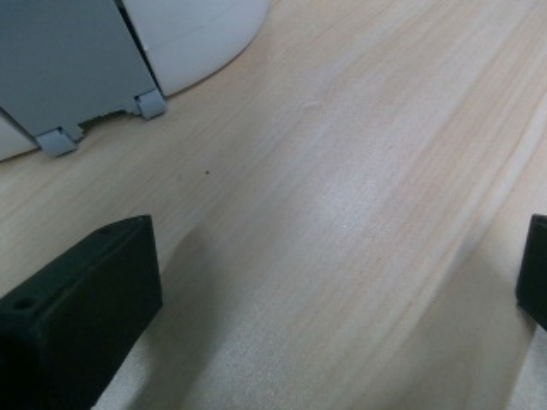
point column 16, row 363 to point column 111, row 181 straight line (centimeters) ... 7.2
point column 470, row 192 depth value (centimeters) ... 10.9
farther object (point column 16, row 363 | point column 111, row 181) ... point column 111, row 181
